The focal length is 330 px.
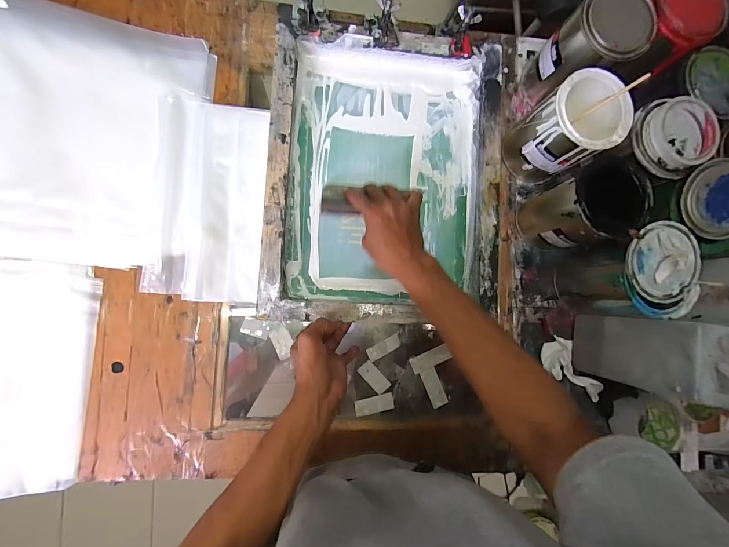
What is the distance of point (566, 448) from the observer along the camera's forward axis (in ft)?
0.99

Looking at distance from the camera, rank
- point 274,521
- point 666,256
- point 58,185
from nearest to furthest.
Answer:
point 274,521 → point 666,256 → point 58,185

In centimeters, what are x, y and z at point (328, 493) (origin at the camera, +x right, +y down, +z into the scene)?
(-3.8, 23.1, 34.8)

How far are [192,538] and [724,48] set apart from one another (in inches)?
36.13

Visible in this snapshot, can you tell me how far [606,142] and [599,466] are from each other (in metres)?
0.41

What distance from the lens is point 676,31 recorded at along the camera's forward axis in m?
0.46

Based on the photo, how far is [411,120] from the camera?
1.853 ft

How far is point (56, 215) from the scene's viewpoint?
47.4cm

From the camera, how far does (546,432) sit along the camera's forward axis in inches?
12.31

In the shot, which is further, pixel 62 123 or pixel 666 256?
pixel 62 123

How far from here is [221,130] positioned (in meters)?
0.52

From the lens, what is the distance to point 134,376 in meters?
0.49

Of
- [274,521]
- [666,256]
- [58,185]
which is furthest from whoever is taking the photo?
[58,185]

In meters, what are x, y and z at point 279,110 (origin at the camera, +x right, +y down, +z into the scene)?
(-0.129, -0.245, 0.498)

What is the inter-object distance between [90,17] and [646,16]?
0.82 m

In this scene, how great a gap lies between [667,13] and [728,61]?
123 mm

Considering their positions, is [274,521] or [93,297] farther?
[93,297]

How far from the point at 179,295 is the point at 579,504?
1.726 ft

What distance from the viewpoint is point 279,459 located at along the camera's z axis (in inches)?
13.89

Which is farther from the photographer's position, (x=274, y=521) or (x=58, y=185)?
(x=58, y=185)

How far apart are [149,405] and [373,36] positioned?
26.04 inches

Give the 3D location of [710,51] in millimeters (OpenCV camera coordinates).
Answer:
(499, -320, 478)

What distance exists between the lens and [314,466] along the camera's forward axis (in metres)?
0.50
